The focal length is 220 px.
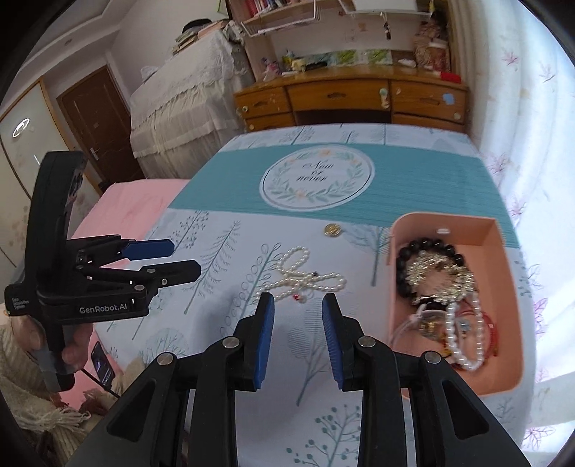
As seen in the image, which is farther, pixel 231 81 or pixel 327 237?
pixel 231 81

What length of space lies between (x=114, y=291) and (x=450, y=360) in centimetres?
25.1

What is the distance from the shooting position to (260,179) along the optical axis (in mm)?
407

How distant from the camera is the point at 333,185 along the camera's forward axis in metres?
0.34

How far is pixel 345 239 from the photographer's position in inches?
10.52

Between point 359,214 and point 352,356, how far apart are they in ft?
0.78

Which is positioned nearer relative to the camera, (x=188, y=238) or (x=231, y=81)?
(x=188, y=238)

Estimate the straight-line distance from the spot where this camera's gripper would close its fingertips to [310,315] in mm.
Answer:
96

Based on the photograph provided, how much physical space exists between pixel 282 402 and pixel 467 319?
197 mm

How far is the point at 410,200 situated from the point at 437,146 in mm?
210

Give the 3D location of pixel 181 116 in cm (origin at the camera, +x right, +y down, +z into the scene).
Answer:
(-78.6, -88.4, 115.0)

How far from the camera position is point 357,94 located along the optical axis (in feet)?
2.55

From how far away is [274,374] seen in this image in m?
0.19

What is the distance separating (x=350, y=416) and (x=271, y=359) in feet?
0.32

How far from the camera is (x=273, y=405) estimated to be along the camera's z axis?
16.6cm

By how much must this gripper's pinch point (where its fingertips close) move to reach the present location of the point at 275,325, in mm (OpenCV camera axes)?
(-23, 46, 90)

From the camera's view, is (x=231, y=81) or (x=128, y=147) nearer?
(x=231, y=81)

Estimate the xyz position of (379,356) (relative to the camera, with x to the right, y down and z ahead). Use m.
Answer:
(0.030, 0.040, 0.069)

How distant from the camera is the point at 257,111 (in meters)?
1.05

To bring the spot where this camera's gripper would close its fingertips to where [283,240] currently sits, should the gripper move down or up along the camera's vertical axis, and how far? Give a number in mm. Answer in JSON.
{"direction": "up", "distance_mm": 45}

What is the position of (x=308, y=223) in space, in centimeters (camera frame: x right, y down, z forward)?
(1.6, -3.3, 30.1)

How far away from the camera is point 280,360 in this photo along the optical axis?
195 millimetres

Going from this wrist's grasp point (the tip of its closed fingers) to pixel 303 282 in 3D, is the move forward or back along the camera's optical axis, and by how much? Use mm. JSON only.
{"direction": "forward", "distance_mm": 108}

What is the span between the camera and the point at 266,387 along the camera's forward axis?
0.18 m

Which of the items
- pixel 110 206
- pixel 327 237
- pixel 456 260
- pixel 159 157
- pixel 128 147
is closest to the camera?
pixel 456 260

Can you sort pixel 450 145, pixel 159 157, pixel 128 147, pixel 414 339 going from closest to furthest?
pixel 414 339 < pixel 450 145 < pixel 159 157 < pixel 128 147

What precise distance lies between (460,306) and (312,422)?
0.588 ft
